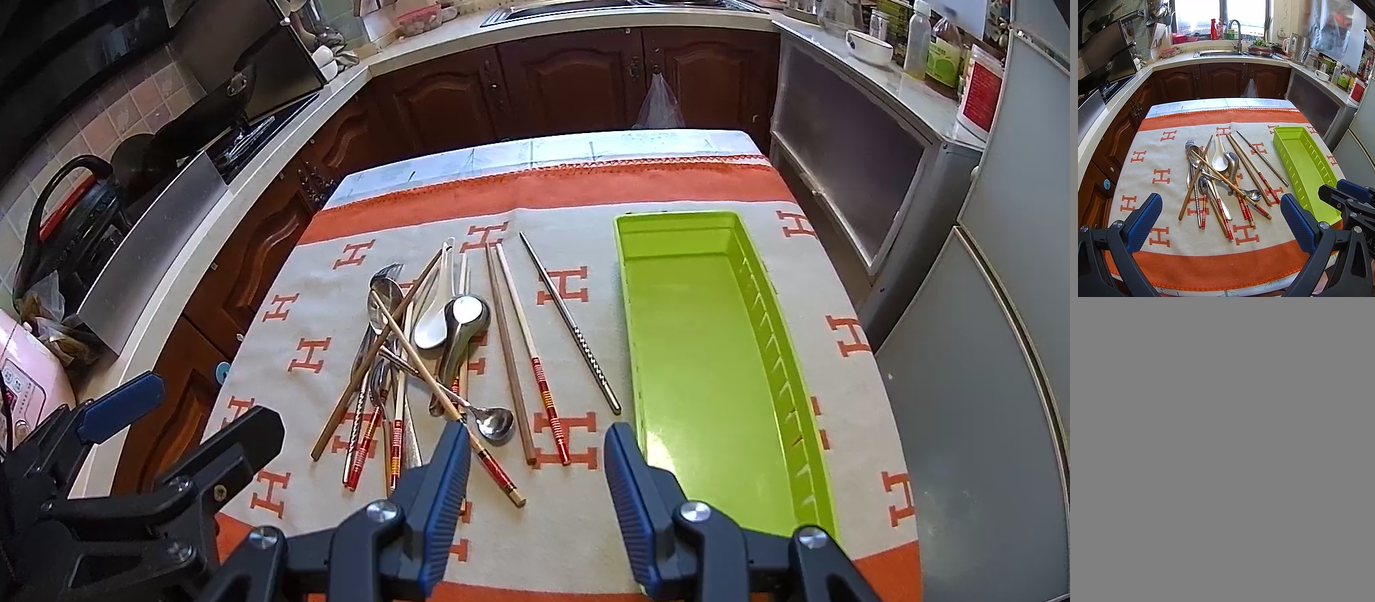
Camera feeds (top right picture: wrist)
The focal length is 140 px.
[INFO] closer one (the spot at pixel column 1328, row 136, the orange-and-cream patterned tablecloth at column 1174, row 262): The orange-and-cream patterned tablecloth at column 1174, row 262.
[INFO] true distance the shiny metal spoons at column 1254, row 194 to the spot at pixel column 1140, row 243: 25 cm.
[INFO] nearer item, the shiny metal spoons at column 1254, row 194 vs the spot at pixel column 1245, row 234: The spot at pixel column 1245, row 234.
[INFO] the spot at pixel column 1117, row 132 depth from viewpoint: 46 cm.
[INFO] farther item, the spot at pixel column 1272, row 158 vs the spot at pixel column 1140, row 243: The spot at pixel column 1272, row 158.
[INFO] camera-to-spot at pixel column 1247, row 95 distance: 108 cm.
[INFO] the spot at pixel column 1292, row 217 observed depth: 9 cm.
